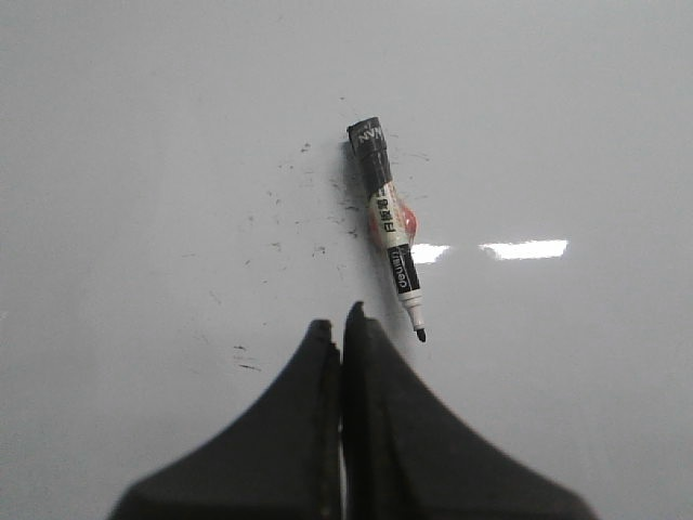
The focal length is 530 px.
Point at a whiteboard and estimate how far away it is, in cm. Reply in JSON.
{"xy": [131, 163], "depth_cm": 35.4}
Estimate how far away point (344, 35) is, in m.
0.358
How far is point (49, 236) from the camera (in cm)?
35.3
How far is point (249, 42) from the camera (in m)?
0.358
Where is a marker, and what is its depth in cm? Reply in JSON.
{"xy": [389, 244], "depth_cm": 31.9}
